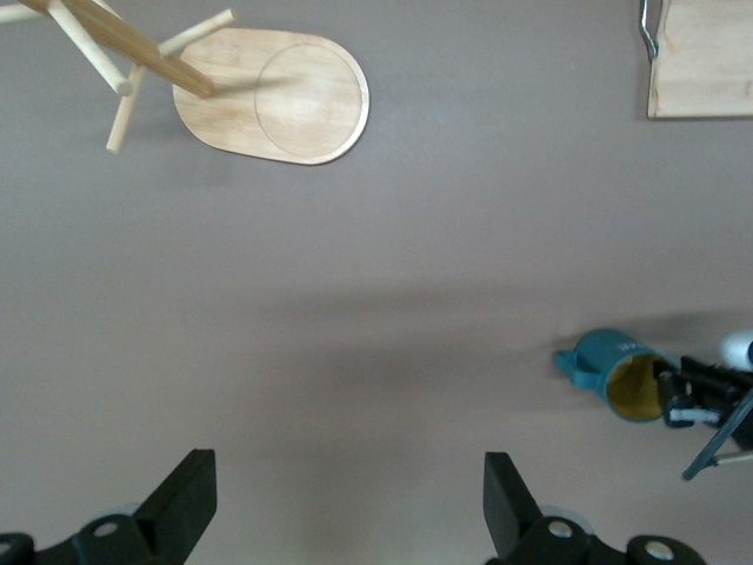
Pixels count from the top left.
Along the approach direction, how far must the gripper still advance to reach the dark teal cup? (in cm) Say it as you would aloud. -> Thirty-one centimetres.
how far left-right is the dark teal cup relative to the hand
(in cm) Say it as you would aloud. -> Twenty-five centimetres to the right.
